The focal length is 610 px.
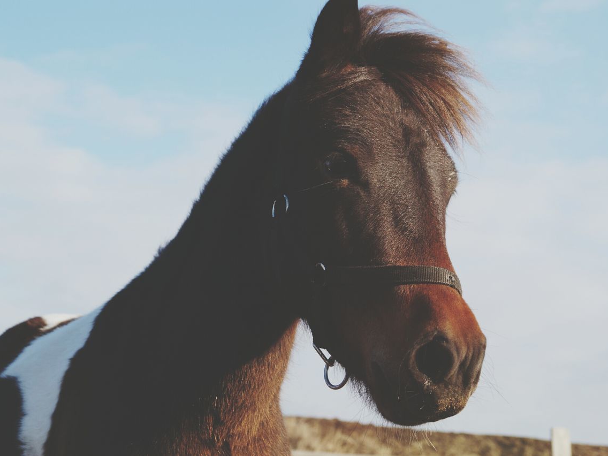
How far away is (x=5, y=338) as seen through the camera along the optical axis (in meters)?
4.30

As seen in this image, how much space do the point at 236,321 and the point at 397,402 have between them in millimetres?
762

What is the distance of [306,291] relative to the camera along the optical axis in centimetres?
236

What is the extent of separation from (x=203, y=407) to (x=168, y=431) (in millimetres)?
165

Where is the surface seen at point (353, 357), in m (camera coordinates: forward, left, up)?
(2.29, -0.19, -0.48)

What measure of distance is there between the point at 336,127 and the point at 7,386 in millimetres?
2310

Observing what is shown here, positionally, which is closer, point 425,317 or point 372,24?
point 425,317

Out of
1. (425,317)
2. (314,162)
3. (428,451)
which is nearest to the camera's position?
(425,317)

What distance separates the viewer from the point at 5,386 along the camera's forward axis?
10.9ft

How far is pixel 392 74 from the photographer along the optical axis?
2.60m

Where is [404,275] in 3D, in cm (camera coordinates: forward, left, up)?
(210, -35, -16)

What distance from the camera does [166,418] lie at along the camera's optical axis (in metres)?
2.46

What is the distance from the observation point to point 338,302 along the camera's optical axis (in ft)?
7.54

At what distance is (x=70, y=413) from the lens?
276 cm

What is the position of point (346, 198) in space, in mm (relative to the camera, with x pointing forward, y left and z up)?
(2265, -158, 108)

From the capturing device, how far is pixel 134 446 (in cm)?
243

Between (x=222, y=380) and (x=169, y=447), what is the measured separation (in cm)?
32

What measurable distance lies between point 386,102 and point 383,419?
48.7 inches

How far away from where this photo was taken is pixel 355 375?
236 centimetres

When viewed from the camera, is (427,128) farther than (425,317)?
Yes

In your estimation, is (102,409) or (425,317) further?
(102,409)

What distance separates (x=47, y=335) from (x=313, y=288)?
7.29 feet

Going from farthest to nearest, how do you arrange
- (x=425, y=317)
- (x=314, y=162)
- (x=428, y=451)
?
1. (x=428, y=451)
2. (x=314, y=162)
3. (x=425, y=317)
